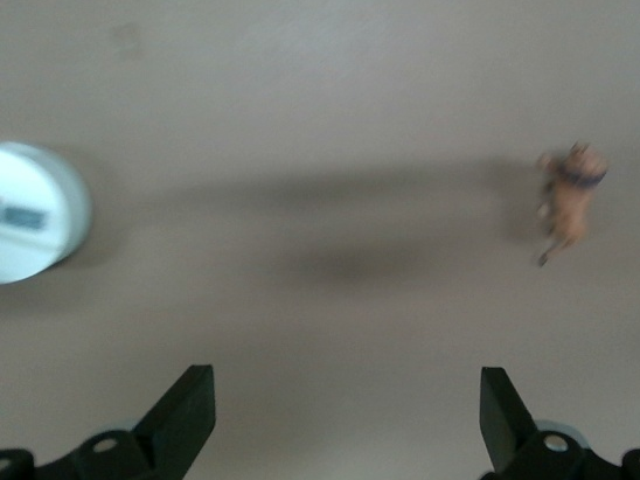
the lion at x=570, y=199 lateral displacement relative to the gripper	18.4 centimeters to the right
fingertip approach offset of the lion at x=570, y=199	24.8 centimeters
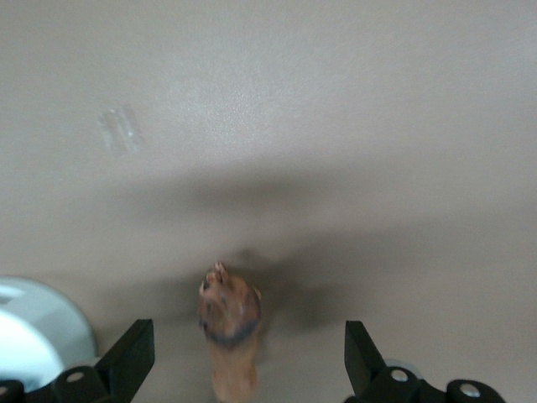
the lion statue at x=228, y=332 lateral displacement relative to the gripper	1.1 centimeters to the left
